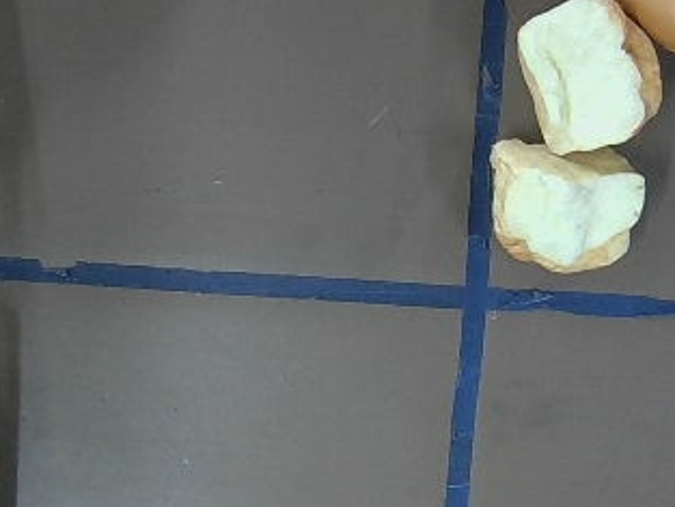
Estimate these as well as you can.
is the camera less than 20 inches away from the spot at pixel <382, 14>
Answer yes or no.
yes
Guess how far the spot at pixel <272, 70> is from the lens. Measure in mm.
Depth: 429 millimetres.
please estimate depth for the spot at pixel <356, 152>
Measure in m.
Approximately 0.430 metres.
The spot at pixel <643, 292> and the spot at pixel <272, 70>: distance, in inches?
approx 7.2 inches
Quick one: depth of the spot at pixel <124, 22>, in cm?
43.1 centimetres.
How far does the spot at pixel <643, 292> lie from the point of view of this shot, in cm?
It's about 42.8 centimetres away.
